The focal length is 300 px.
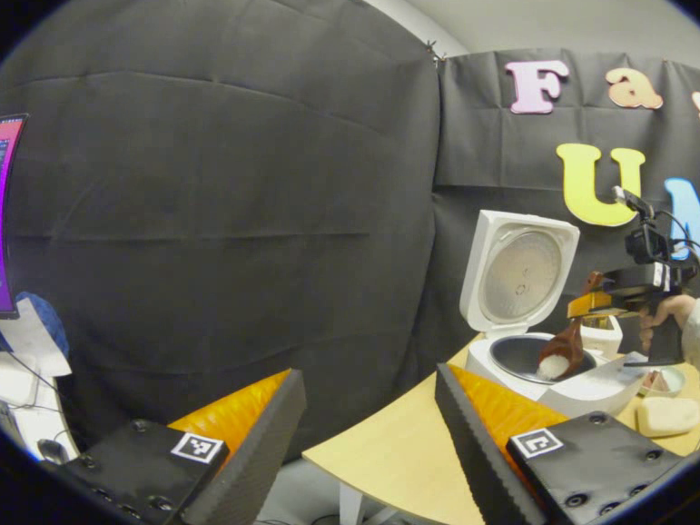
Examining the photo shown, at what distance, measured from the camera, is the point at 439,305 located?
118.3 centimetres

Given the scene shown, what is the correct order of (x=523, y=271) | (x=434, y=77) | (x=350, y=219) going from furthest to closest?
(x=434, y=77)
(x=350, y=219)
(x=523, y=271)

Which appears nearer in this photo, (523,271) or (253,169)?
(523,271)

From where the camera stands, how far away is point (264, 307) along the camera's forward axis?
77.3cm

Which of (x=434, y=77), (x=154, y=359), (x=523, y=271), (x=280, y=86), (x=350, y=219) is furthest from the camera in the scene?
(x=434, y=77)

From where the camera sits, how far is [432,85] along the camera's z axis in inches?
45.14

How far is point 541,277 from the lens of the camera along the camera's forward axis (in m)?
0.522

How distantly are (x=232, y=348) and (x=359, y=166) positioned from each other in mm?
749

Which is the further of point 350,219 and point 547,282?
point 350,219

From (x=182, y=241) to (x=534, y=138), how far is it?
128.4 centimetres

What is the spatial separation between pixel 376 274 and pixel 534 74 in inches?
49.60

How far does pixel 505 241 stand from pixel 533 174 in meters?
0.702

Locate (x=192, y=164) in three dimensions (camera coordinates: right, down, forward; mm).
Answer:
(-368, -250, 566)

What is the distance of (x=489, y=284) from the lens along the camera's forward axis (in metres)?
0.512

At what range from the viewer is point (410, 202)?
3.674 feet

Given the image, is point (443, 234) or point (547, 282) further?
point (443, 234)

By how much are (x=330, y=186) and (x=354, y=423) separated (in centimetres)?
110.3

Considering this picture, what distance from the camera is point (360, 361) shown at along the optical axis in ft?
3.515

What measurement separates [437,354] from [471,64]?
164.2cm

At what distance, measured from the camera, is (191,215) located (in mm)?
595

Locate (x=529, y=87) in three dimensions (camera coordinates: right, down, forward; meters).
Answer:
(0.794, -0.871, 0.872)

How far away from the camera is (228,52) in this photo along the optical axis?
52.0 cm

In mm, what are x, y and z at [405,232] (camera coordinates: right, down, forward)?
(218, -135, 1119)
